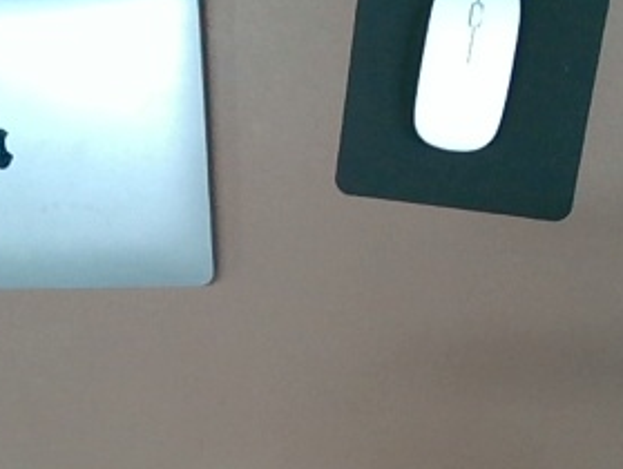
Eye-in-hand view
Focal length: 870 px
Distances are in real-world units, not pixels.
the point at (18, 356) / the point at (173, 195) distance = 0.17 meters.
the point at (39, 164) camera distance = 0.61 meters.
the point at (271, 418) depth = 0.63 meters.
